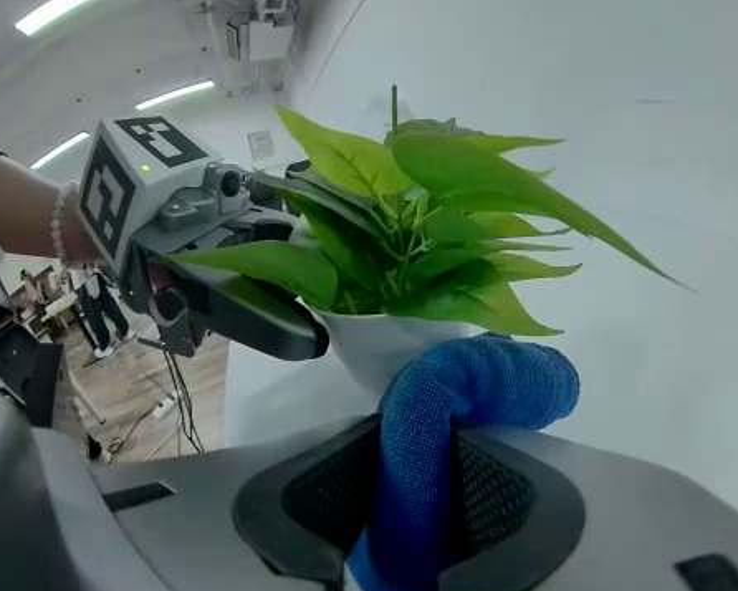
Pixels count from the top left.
From the camera, how far is point (614, 123)? Use a full sentence. In this image, the depth of point (614, 123) is roughly 0.39 meters.
Point (253, 100) is further than point (386, 106) by how much? Use a full sentence. The camera's distance to point (253, 100) is greater than its distance to point (386, 106) by 2.97 meters.
Tell me the distance between the camera and point (257, 100). Tell me briefly. Point (257, 100) is at a depth of 4.21 meters.
Which one's nearer, point (416, 115) or point (316, 63)? Use a full sentence. Comparing how far point (416, 115) and point (316, 63) are from the camera, the nearer is point (416, 115).
Point (581, 168) is how far from the camera? Tell me briefly. Along the camera's viewing axis, point (581, 168) is 0.54 meters out.
Estimate the true distance between point (416, 115) and point (614, 123). Use a full sentence. In the real scene, point (416, 115) and point (614, 123) are separated by 1.04 meters, point to point.
